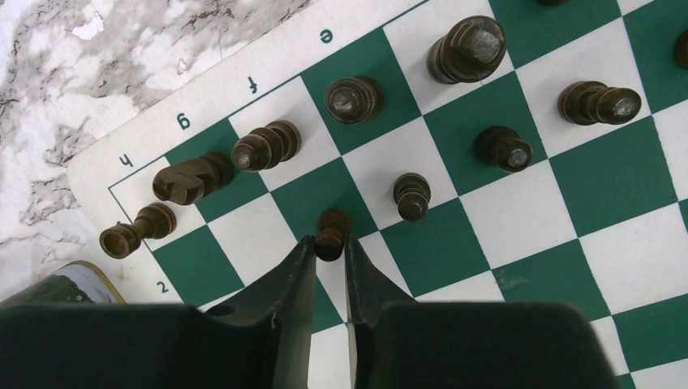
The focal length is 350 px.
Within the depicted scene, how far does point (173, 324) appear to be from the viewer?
3.3cm

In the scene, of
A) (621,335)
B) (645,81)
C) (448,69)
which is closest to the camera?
(448,69)

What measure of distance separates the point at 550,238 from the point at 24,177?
254mm

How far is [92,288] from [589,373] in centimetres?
21.6

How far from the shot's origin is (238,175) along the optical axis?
159 mm

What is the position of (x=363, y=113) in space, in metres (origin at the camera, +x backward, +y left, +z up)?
(-0.099, -0.004, 0.024)

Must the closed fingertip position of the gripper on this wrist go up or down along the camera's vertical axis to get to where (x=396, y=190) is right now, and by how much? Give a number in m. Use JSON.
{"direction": "up", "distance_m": 0.022}

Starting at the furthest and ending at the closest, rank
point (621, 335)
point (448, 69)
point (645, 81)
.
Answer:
1. point (621, 335)
2. point (645, 81)
3. point (448, 69)

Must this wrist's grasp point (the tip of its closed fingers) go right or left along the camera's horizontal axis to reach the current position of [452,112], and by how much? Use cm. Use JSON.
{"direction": "right", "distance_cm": 4.8}

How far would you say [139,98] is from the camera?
15.6cm

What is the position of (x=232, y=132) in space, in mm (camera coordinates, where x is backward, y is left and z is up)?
(-153, 50, 29)

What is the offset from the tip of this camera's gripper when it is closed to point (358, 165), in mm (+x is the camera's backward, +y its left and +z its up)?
(0, -12, 33)

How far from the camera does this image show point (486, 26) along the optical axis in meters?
0.082

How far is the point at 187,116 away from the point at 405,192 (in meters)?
0.101

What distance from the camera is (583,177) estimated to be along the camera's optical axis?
0.137 metres

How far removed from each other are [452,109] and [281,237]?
0.307ft

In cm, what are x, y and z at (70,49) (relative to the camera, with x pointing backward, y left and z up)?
(-15.4, 12.3, 6.6)

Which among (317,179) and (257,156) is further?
(317,179)

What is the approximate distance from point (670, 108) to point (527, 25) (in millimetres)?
60

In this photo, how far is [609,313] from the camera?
0.497ft

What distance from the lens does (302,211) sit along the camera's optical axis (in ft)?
0.522

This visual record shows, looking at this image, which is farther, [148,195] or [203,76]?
[148,195]

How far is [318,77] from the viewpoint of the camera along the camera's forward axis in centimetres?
14.1

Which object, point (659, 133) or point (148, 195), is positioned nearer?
point (659, 133)

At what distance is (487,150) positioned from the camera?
131 millimetres

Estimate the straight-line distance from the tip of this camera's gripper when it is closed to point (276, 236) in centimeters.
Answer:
3.0

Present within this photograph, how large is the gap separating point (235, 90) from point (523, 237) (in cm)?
13.6
